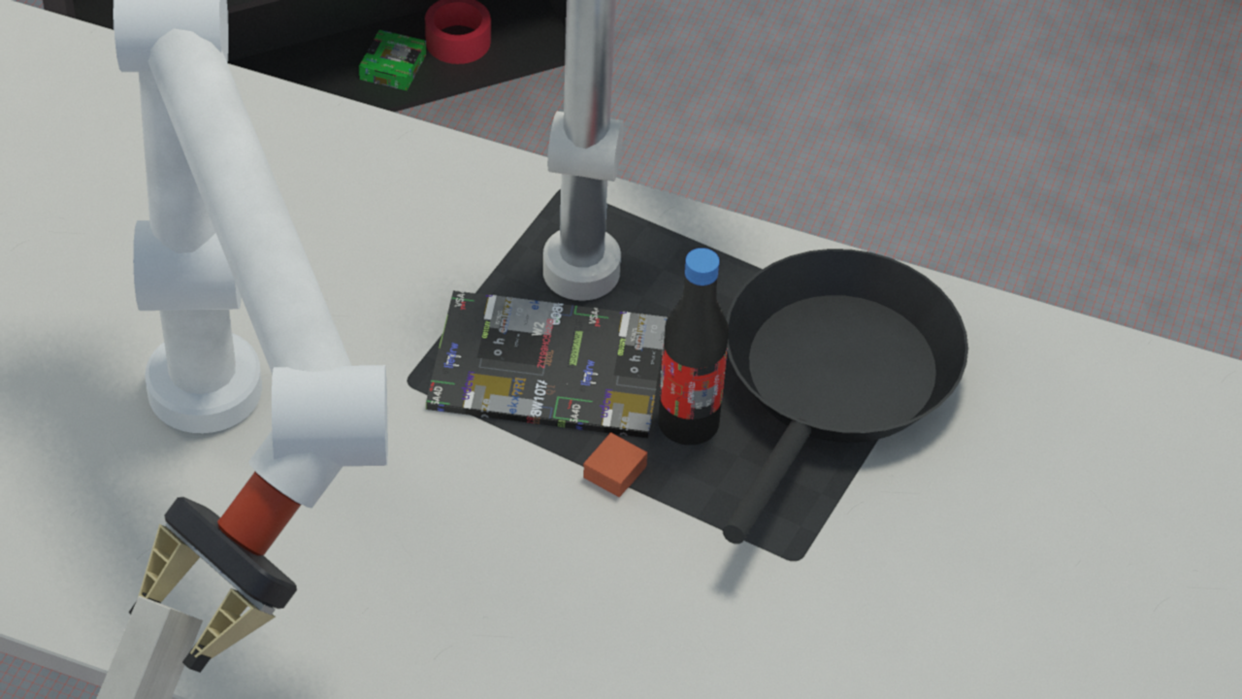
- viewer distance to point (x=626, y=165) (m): 3.96
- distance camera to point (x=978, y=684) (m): 2.37
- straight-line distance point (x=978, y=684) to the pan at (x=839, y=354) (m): 0.40
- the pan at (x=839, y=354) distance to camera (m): 2.61
